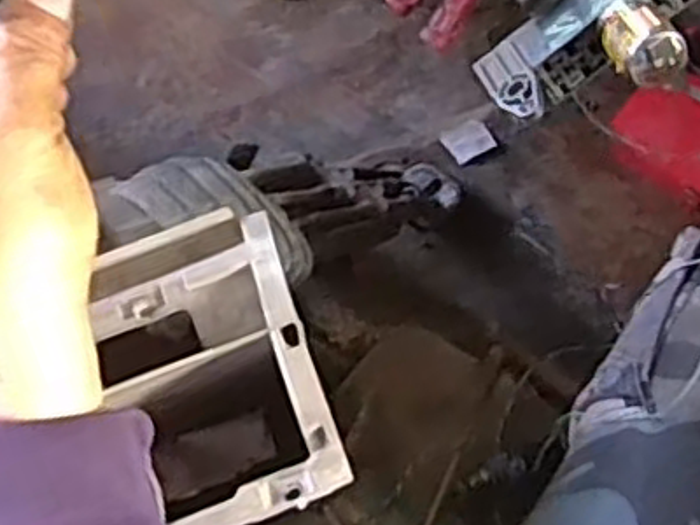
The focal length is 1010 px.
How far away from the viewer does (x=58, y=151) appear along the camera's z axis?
348mm

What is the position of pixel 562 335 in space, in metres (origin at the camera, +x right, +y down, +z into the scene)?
(0.209, 0.071, 0.976)

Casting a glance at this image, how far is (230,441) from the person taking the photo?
0.741 meters

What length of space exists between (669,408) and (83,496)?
342 mm

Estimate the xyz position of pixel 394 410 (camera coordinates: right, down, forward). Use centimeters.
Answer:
(3.7, 10.4, 74.2)

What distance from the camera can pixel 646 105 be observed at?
97.4 centimetres

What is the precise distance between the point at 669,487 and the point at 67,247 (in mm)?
353

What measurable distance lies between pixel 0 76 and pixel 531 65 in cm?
24.3

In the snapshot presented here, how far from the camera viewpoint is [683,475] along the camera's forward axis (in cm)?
55.0

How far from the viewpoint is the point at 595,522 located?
552mm

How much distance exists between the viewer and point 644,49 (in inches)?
17.86

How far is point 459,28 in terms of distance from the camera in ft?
2.297

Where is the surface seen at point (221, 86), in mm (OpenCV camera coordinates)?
(-132, -196, 1168)

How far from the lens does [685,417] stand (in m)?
0.565

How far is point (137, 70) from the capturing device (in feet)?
3.844
